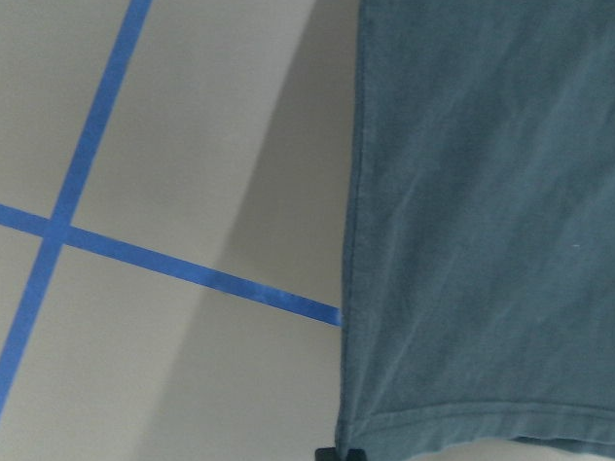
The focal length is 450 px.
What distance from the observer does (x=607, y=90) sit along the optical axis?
0.266m

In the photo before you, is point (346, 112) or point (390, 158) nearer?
point (390, 158)

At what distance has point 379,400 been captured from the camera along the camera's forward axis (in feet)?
0.759

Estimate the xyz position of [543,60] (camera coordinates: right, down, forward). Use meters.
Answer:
(0.134, -0.096, 0.256)

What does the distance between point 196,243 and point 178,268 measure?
0.016 meters

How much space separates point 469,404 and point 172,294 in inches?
6.91

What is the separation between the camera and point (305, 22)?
0.253m

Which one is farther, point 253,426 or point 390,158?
point 253,426

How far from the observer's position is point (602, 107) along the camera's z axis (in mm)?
266

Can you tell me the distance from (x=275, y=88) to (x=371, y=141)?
63mm

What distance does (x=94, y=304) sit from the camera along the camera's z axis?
0.237 m

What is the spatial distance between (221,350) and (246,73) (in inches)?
6.02

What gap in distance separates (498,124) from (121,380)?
9.71 inches

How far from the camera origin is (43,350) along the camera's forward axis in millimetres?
234

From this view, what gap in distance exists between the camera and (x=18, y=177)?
22.9 cm

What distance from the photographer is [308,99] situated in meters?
0.254

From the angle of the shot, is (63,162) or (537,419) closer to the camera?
(63,162)

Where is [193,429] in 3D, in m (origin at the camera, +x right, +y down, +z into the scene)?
(-0.063, 0.110, 0.249)

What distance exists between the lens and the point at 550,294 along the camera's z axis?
0.267 m

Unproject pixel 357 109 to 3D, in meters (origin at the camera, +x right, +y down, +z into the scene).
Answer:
(0.026, -0.063, 0.235)
